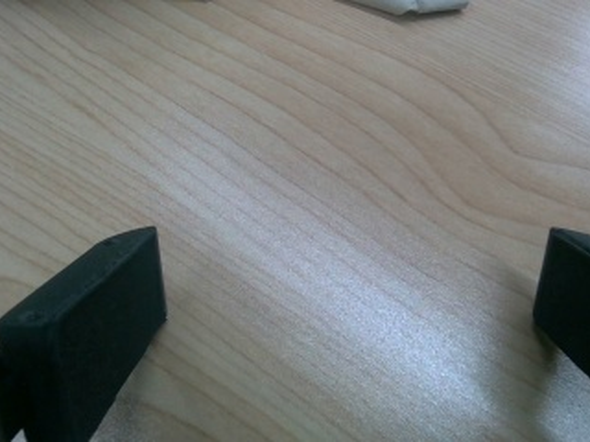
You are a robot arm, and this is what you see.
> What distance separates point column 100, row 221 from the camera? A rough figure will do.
Maybe 4 inches.
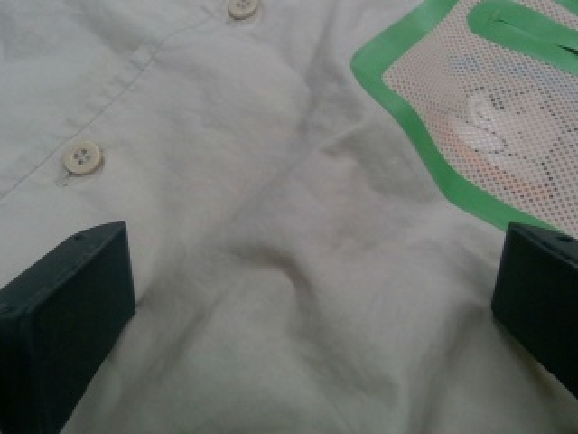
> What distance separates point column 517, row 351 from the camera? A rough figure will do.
Maybe 4 inches.
